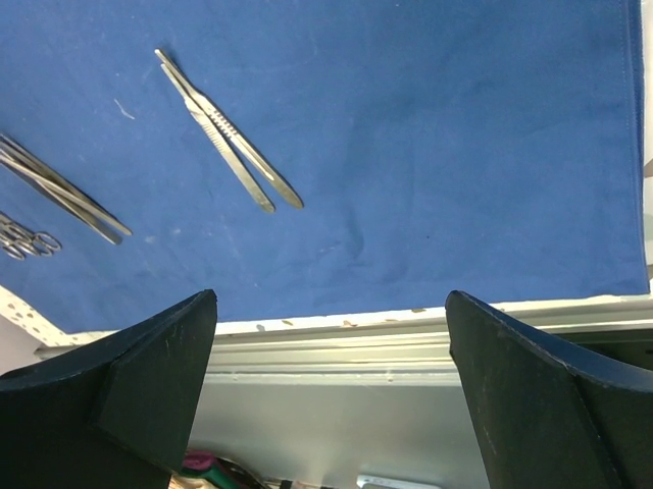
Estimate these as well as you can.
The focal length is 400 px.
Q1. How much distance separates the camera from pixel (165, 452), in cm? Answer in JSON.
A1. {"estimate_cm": 10.5}

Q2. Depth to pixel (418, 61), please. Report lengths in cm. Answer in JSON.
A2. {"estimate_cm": 20.3}

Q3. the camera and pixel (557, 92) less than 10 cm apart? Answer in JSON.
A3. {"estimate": false}

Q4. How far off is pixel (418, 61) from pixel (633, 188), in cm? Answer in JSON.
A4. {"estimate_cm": 13.6}

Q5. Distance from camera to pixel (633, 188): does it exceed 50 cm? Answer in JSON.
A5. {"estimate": false}

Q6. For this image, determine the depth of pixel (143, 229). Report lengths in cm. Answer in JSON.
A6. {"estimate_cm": 37.9}

